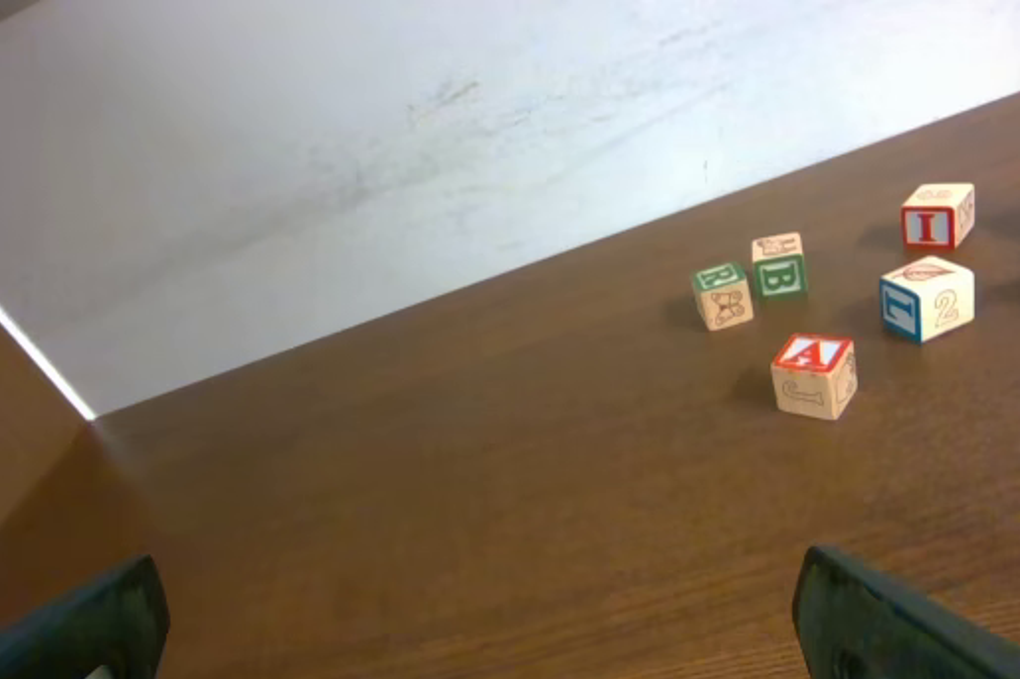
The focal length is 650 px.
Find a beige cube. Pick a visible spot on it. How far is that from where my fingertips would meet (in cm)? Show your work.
Where the fingertips would meet: pixel (478, 585), depth ≈ 9.5 cm
Beige cube: pixel (815, 363), depth ≈ 31.5 cm
Ahead = object depth - fingertip depth = 31.5 - 9.5 = 22.0 cm
Right of the fingertips ≈ 16.3 cm
Down from the fingertips ≈ -3.1 cm
Total distance = √(ahead² + right² + down²) = √(22.0² + 16.3² + (-3.1)²) = 27.6 cm
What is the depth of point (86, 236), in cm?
60.9
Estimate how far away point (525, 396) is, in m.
0.44
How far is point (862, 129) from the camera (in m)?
0.56
